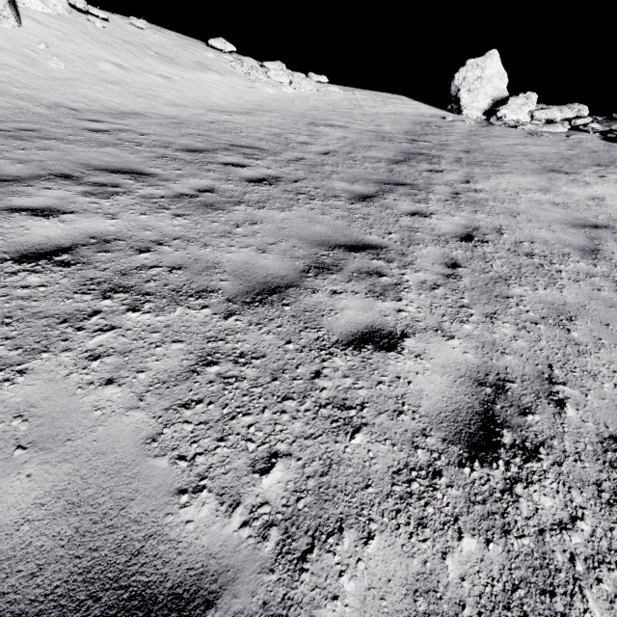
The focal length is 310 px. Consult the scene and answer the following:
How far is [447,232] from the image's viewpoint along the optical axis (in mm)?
5402

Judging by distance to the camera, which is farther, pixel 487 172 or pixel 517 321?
pixel 487 172

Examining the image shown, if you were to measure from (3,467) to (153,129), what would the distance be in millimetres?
8912

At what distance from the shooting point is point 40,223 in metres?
3.42

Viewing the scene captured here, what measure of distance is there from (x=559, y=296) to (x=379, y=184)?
454cm

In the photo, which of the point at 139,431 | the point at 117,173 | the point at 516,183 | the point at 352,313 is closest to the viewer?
the point at 139,431

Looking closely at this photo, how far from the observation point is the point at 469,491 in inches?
70.3

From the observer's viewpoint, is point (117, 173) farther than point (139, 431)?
Yes

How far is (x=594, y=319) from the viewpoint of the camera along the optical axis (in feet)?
11.8

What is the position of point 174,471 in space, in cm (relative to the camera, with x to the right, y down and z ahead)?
(-71, 86, 162)

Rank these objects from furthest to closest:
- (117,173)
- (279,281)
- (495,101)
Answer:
(495,101), (117,173), (279,281)

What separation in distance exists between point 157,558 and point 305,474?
75 cm

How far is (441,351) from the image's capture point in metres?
2.76

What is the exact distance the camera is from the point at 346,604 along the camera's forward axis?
51.6 inches

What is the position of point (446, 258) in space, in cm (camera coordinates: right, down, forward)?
(200, -72, 447)

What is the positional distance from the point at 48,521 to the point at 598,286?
619 cm

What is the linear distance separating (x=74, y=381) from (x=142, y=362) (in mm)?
385

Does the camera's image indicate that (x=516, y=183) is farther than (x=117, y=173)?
Yes

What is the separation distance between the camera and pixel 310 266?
12.0 ft

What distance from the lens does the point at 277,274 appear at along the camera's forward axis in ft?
11.1

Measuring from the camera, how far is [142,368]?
2.11m

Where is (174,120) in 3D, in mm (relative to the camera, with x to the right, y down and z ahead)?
(-4186, -5909, 9672)

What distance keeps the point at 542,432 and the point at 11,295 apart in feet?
13.7
